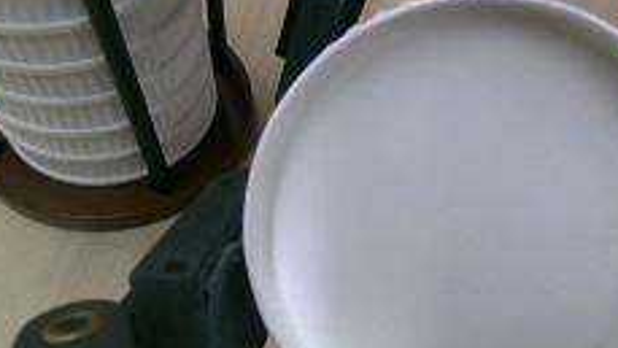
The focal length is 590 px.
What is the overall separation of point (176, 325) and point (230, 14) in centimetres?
24.9

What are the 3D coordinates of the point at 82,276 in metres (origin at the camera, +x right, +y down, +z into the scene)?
(-0.078, 0.036, 0.222)

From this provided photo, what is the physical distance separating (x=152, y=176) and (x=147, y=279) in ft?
0.499

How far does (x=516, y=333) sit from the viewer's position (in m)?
0.073

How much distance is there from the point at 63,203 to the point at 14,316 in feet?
0.133

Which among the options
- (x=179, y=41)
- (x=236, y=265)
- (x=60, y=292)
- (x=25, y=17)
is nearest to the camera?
(x=236, y=265)

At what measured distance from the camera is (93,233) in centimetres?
23.1

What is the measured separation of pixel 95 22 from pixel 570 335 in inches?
5.38

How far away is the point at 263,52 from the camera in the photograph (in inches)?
11.33

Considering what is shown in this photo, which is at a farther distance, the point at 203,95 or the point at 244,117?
the point at 244,117

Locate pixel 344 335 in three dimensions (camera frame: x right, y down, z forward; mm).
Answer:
(5, 21, 77)

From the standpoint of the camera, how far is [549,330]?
0.238 ft

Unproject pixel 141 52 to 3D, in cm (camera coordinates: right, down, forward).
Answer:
(-4.9, -3.7, 18.6)

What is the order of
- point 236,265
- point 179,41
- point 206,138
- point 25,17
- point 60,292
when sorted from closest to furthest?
point 236,265
point 25,17
point 179,41
point 60,292
point 206,138

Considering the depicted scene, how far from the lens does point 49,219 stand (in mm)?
227

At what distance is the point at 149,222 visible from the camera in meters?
0.233

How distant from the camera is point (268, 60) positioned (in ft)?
0.936

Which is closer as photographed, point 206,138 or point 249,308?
point 249,308

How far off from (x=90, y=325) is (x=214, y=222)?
2.0 cm

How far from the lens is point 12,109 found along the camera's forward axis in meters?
0.199

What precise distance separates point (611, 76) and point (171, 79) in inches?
6.30

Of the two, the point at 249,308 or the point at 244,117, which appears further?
the point at 244,117

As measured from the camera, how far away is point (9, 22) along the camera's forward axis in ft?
0.539
